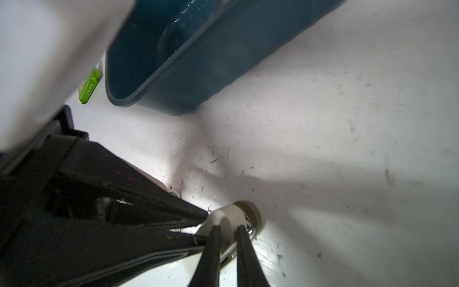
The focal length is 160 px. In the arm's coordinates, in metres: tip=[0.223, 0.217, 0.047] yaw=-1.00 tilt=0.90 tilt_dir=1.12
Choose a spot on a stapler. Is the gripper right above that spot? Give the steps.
Stapler: pixel (228, 214)
Spot straight below the gripper: (227, 233)
Offset right in the image ≈ -0.001 m
Offset up in the image ≈ 0.009 m
Image right, in the arm's axes = (cos(yaw), sin(yaw)) = (cos(-1.00), sin(-1.00)) = (0.540, -0.841)
Image up, in the arm's axes = (-sin(yaw), cos(yaw)) = (0.841, 0.540)
Move = offset right · image right + offset up · image up = -0.001 · (0.540, -0.841) + 0.009 · (0.841, 0.540) = (0.007, 0.006) m
Target = tip + move = (0.223, 0.217) + (0.007, 0.006) = (0.230, 0.223) m
Distance to move = √(0.007² + 0.006²) = 0.009 m
Lined up (within 0.02 m)? 0.009 < 0.02, so yes
